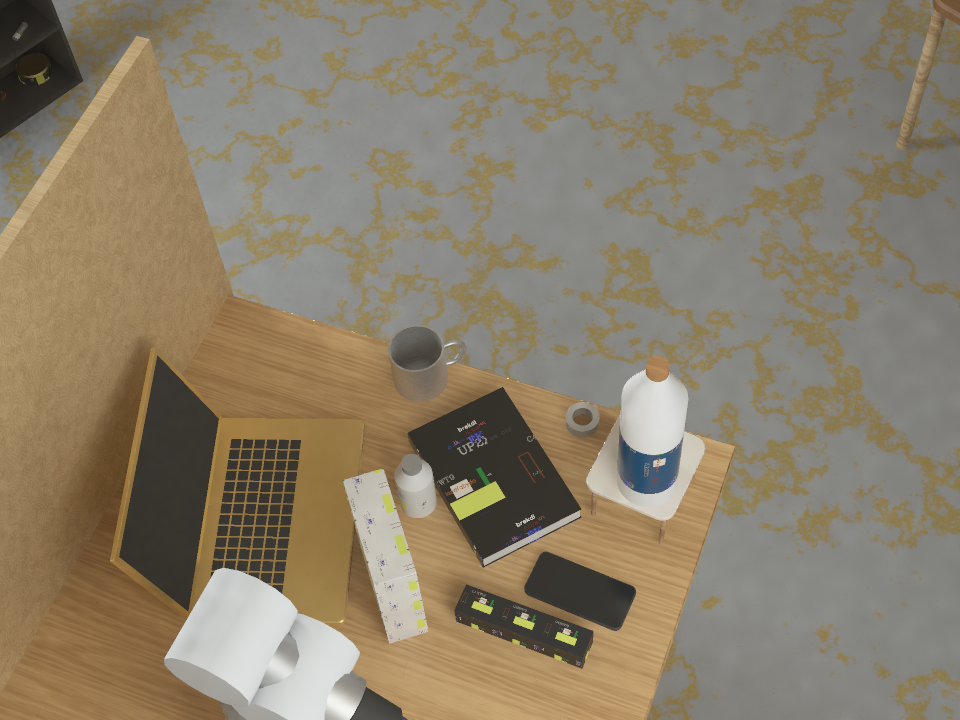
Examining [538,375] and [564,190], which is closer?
[538,375]

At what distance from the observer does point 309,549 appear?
2.235 m

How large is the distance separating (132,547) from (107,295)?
1.178 ft

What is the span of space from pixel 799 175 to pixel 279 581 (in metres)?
1.754

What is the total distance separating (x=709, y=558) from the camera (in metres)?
2.908

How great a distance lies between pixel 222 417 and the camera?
237.0cm

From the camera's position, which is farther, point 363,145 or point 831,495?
point 363,145

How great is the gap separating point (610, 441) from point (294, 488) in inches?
19.44

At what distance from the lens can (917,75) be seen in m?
3.238

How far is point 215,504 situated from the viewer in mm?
2285

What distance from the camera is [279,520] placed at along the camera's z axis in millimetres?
2264

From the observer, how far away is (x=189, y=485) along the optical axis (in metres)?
2.238

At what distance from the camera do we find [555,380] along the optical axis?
3.146 m

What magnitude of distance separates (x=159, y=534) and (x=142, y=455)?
0.117 m

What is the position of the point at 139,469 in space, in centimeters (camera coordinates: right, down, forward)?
(-48.4, 15.6, 211.1)

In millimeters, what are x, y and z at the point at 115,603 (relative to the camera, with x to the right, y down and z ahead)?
(-544, 363, 2217)

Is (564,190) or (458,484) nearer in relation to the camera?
(458,484)
